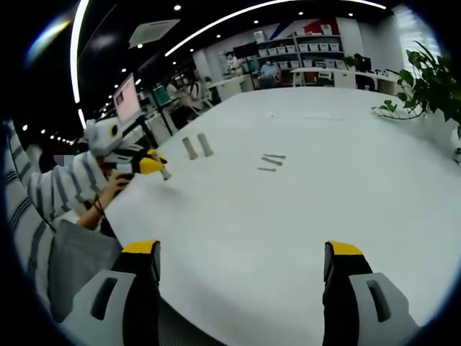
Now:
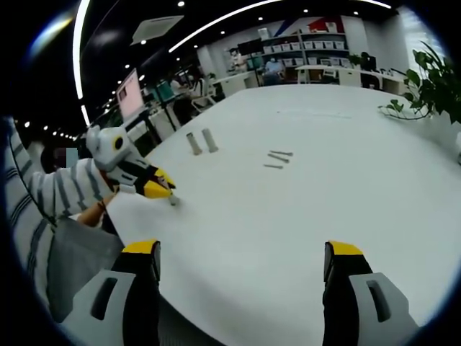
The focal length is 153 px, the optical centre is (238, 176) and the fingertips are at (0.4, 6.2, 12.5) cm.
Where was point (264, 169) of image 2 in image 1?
[258, 172]
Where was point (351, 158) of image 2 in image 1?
[344, 159]
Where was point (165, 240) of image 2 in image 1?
[164, 240]
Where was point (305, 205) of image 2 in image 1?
[299, 207]
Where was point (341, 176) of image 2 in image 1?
[334, 178]
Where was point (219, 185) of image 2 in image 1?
[214, 188]
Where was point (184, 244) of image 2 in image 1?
[182, 244]
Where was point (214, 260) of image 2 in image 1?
[211, 260]
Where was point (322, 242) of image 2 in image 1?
[321, 243]
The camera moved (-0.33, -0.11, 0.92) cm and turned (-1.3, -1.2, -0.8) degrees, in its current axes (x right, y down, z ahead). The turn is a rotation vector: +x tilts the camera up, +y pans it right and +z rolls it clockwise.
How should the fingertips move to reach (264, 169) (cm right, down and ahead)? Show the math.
Match in image 1: (258, 172)
Lens distortion: small
Without the rotation = (258, 172) rotated by (1.3, 1.2, 0.8) degrees = (261, 169)
Parallax in x = 261 − 264 = -3 px, too small to triangulate
Depth ≈ 29.2 cm
Right of the camera = (x − centre x) × depth / focal length = (264 − 238) × 29.2 / 153 = 5.0 cm
Down from the camera = (y − centre y) × depth / focal length = (169 − 176) × 29.2 / 153 = -1.3 cm
Offset = (right, down, depth) − fingertips = (5.0, -1.3, 29.2) − (0.4, 6.2, 12.5) = (4.6, -7.5, 16.7) cm
Between the fingers? no
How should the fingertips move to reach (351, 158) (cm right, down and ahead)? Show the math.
Match in image 1: (344, 159)
Lens distortion: too large to triangulate
Depth ≈ 24.1 cm
Right of the camera ≈ 22.4 cm
Down from the camera ≈ -3.6 cm
Offset = (right, down, depth) − fingertips = (22.4, -3.6, 24.1) − (0.4, 6.2, 12.5) = (22.0, -9.8, 11.6) cm
Between the fingers? no
